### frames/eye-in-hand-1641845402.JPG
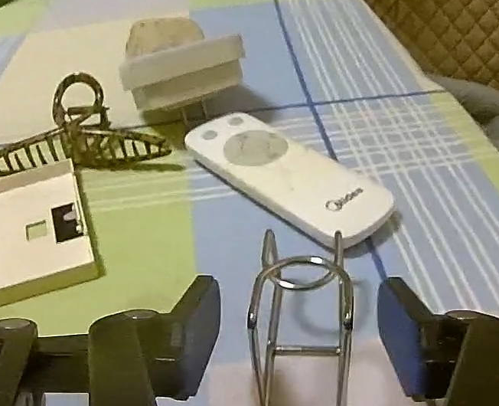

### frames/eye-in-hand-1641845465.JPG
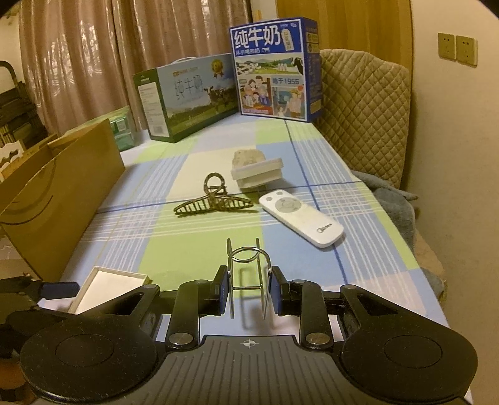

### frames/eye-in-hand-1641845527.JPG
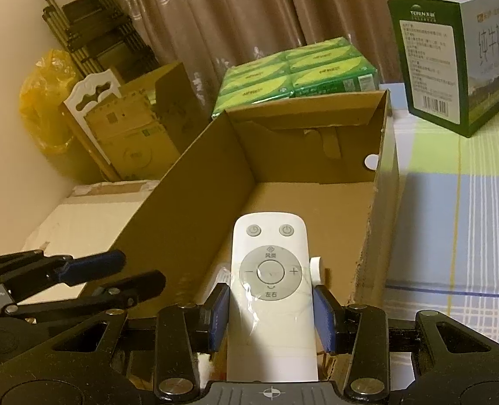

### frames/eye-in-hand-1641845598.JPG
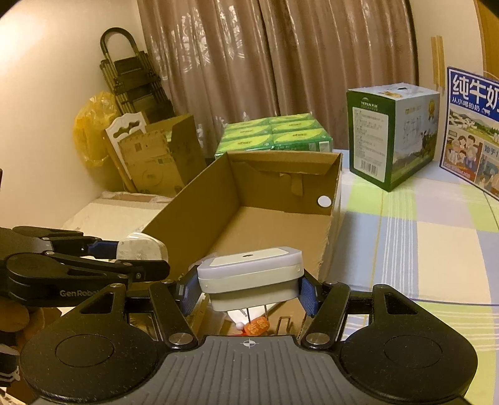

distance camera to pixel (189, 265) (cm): 36.0
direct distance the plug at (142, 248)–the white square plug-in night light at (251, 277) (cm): 13.3
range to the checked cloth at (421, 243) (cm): 31.8
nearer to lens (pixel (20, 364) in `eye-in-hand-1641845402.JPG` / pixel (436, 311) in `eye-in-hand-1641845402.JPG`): pixel (20, 364) in `eye-in-hand-1641845402.JPG`
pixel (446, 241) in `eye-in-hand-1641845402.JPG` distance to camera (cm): 24.4
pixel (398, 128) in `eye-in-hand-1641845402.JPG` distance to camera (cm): 31.5
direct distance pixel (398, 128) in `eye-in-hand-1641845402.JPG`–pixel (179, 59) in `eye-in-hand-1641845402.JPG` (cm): 12.8
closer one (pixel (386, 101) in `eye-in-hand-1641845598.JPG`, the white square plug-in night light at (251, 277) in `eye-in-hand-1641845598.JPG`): white square plug-in night light at (251, 277) in `eye-in-hand-1641845598.JPG`
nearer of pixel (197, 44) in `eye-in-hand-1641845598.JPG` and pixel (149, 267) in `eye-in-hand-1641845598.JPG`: pixel (149, 267) in `eye-in-hand-1641845598.JPG`
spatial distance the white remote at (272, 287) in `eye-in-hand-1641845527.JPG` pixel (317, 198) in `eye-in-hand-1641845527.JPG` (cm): 29.0
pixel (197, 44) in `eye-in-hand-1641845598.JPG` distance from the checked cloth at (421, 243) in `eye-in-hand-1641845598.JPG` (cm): 171.9
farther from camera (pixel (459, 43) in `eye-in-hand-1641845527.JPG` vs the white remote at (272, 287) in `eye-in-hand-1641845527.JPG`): pixel (459, 43) in `eye-in-hand-1641845527.JPG`
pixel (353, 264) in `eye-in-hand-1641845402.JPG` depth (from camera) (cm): 23.9
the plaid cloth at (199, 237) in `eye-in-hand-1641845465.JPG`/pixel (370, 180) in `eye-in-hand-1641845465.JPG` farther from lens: pixel (370, 180) in `eye-in-hand-1641845465.JPG`
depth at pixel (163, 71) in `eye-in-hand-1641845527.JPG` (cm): 112.3
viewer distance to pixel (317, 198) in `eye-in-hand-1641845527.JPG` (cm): 41.6
